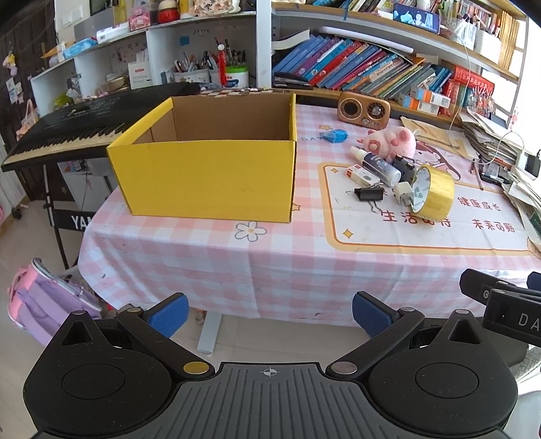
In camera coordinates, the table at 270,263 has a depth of 31.4 cm.
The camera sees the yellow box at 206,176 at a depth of 28.8 cm.
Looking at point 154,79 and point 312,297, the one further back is point 154,79.
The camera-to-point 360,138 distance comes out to 54.3 cm.
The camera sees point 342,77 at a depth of 70.2 cm.
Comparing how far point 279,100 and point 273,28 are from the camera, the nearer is point 279,100.
